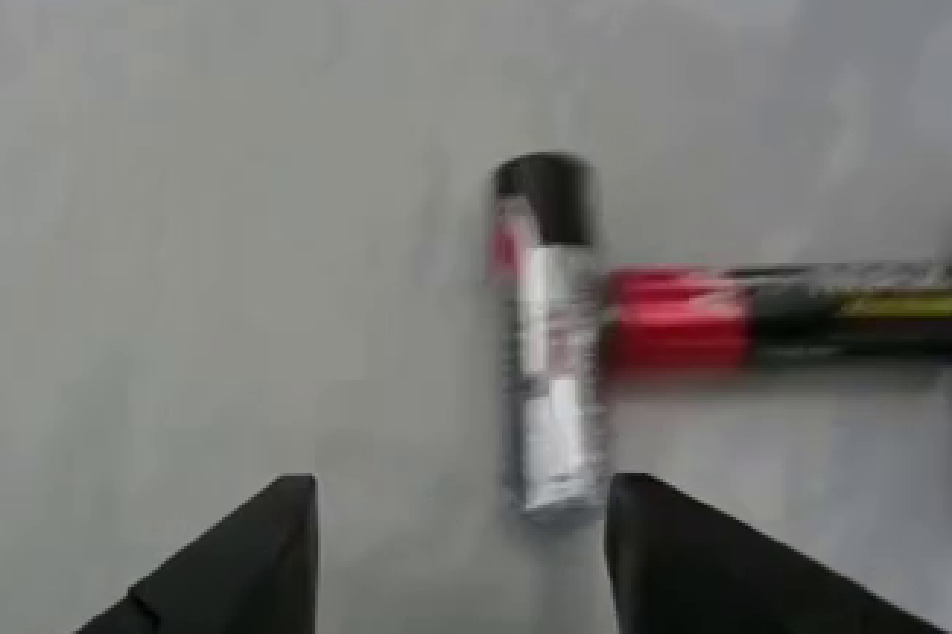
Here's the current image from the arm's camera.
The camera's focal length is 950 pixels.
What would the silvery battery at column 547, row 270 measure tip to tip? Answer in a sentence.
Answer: It's about 0.047 m long.
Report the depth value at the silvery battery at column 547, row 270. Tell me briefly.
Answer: About 0.119 m.
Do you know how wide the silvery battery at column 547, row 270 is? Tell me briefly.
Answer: Looks like 0.011 m.
